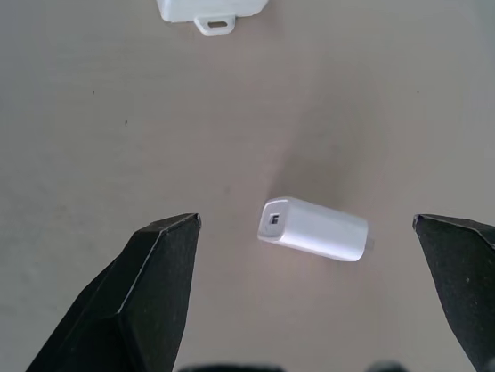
A gripper closing on the charger needs an opening of about 2.5cm.
In real life, the charger is about 6.1cm long.
The camera sees the charger at a depth of 18.3cm.
